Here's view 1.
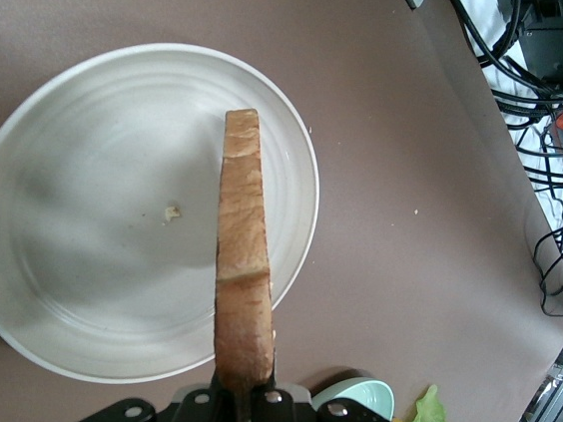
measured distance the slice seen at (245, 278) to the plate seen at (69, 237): 13 cm
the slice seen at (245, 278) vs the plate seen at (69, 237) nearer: the slice
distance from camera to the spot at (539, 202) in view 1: 61 cm
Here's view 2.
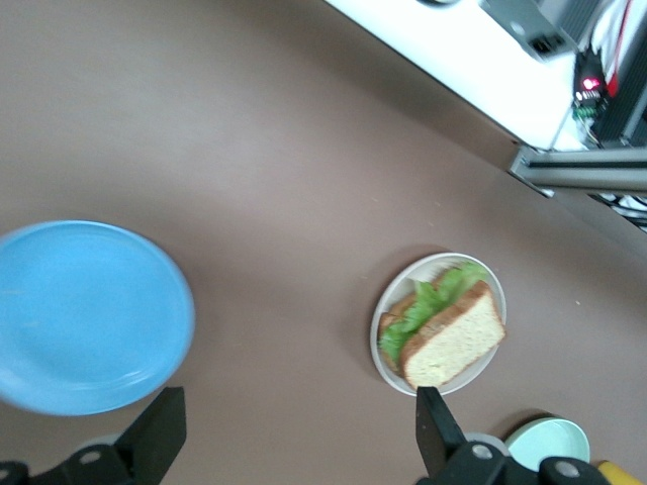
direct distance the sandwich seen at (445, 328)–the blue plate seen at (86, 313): 39 cm
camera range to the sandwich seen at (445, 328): 46 cm
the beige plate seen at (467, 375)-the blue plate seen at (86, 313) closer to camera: the blue plate
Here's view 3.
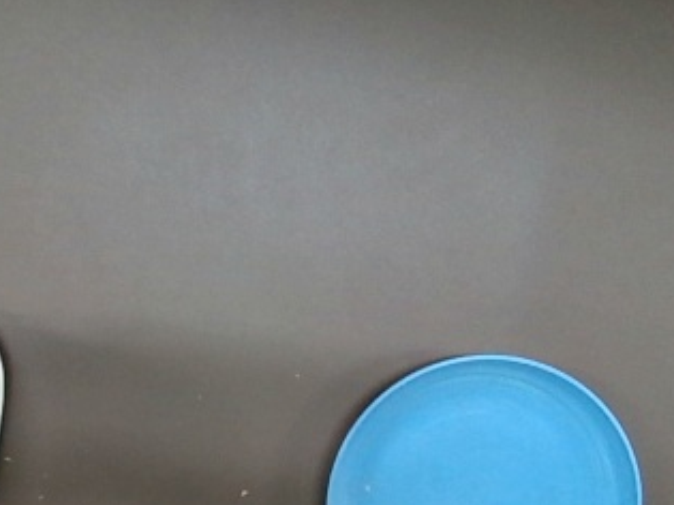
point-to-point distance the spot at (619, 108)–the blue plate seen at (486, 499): 26 cm
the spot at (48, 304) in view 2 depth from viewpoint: 38 cm
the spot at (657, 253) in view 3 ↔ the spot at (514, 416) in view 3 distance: 14 cm
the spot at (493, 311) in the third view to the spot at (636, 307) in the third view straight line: 9 cm
